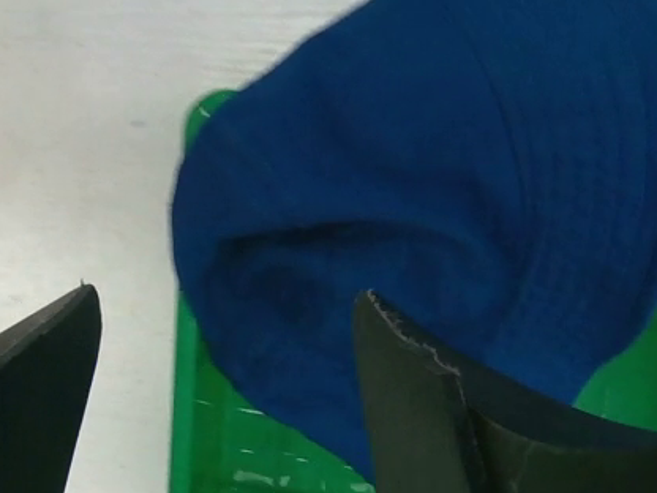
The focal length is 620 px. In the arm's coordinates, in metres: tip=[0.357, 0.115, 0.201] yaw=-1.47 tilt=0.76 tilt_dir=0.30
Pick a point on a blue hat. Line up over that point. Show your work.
Blue hat: at (468, 152)
Spot straight below the gripper: (276, 247)
Offset right in the image ≈ 0.066 m
Offset up in the image ≈ 0.036 m
Image right, in the arm's axes = (cos(yaw), sin(yaw)) = (cos(-1.47), sin(-1.47)) = (0.101, -0.995)
Image up, in the arm's axes = (-sin(yaw), cos(yaw)) = (0.995, 0.101)
Move = offset right × image right + offset up × image up = 0.066 × (0.101, -0.995) + 0.036 × (0.995, 0.101) = (0.042, -0.062) m
New position = tip + move = (0.357, 0.115) + (0.042, -0.062) = (0.399, 0.053) m
Distance to move = √(0.042² + (-0.062)²) = 0.075 m
Lined up to begin with (within 0.02 m)? 0.075 ≥ 0.02, so no
